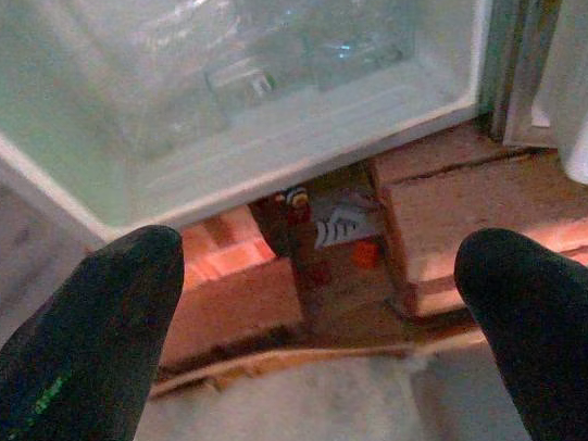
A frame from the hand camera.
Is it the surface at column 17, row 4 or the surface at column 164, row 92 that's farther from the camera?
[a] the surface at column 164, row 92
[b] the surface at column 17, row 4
[a]
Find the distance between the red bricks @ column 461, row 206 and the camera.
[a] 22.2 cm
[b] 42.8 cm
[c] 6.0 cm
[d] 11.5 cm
[b]
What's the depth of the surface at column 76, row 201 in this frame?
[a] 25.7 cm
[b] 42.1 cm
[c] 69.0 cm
[b]
